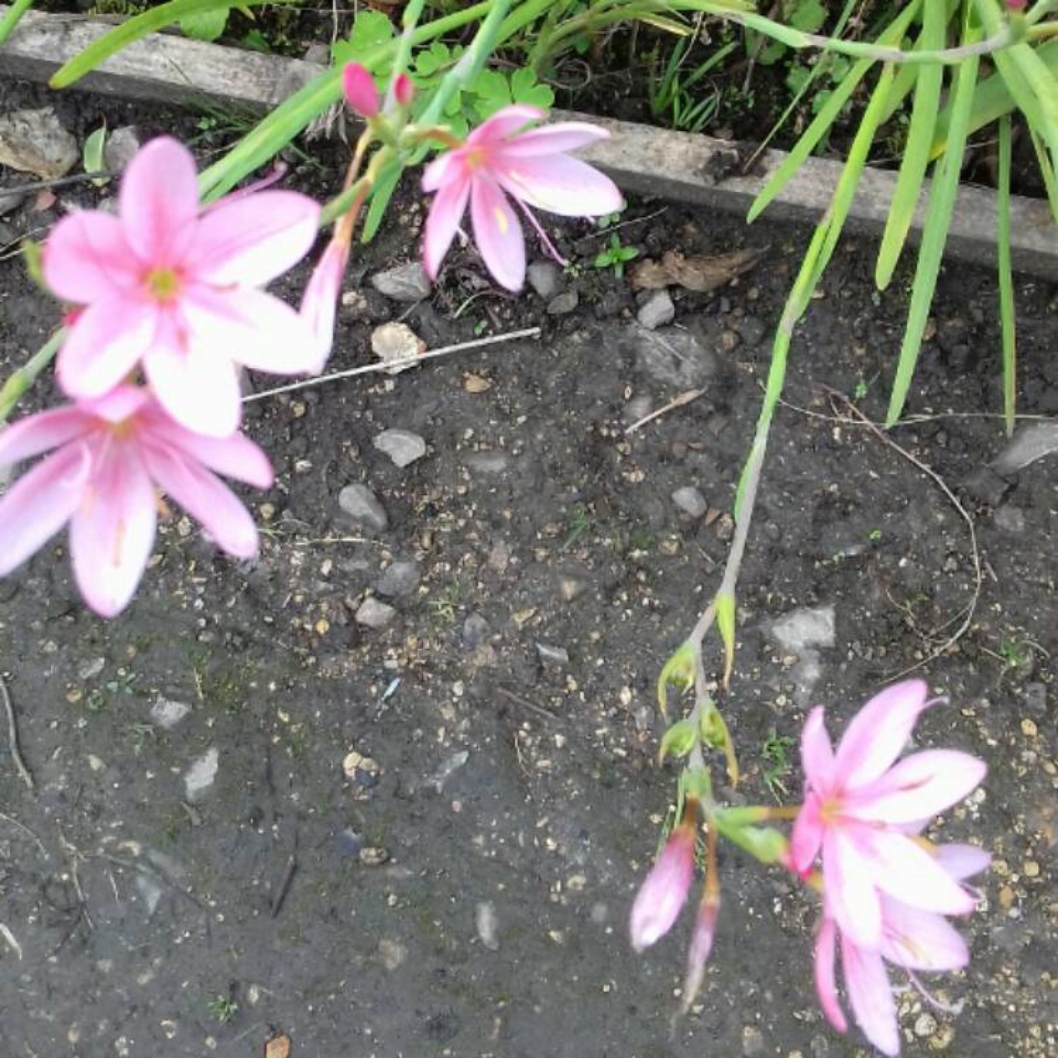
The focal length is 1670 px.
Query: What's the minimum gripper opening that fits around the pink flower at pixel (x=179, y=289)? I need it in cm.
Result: About 5.0 centimeters.
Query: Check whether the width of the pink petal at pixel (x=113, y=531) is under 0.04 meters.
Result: Yep.
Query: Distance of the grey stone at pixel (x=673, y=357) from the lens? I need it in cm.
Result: About 51.8 centimeters.
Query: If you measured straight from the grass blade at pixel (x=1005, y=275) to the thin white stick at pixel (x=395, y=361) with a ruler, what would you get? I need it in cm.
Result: About 18.1 centimeters.
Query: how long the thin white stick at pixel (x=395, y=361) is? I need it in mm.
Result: About 94 millimeters.
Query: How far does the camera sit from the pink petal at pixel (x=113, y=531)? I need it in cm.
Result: About 33.4 centimeters.
